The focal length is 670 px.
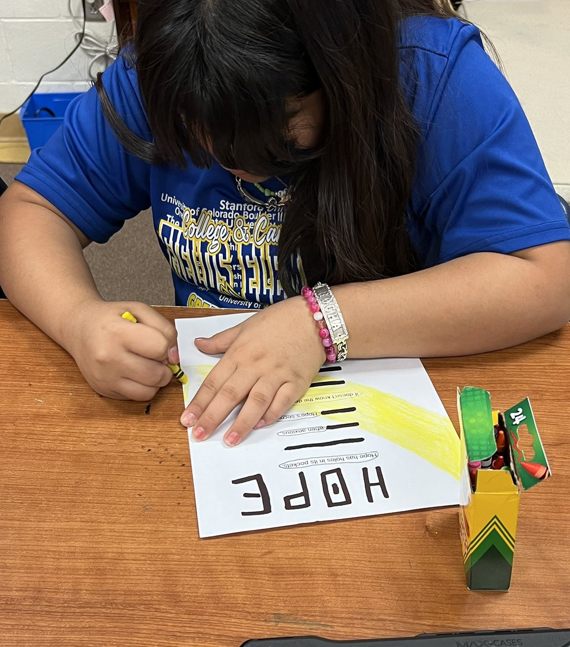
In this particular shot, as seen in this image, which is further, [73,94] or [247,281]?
[73,94]

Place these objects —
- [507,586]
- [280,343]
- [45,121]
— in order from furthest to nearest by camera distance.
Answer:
[45,121], [280,343], [507,586]

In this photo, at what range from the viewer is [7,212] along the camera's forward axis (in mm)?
848

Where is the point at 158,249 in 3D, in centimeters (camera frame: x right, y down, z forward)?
(-41, -24, 217)

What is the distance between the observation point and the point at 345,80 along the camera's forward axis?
0.62 meters

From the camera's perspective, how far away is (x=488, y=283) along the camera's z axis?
0.72 m

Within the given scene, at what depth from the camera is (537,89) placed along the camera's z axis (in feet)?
4.55

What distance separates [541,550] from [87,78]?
2.36 metres

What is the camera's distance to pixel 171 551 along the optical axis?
1.71 ft

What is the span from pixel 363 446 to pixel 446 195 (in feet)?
1.05

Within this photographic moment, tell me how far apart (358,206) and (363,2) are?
0.20 m

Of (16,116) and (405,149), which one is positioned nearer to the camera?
(405,149)

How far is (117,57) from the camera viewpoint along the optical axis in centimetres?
86

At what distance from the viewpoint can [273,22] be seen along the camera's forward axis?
56 centimetres

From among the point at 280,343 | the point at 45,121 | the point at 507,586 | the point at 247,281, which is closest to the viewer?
the point at 507,586

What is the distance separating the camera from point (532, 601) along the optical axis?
1.61 ft

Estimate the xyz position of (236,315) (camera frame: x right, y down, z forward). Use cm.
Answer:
(-6, -1, 78)

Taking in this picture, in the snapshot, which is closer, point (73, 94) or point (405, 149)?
point (405, 149)

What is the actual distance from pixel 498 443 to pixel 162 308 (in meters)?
0.45

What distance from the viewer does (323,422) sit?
2.09ft

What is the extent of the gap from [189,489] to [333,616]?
0.53 feet

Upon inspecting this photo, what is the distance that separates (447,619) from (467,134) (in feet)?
1.62

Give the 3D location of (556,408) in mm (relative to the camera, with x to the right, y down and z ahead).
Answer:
(262, 82, 648)
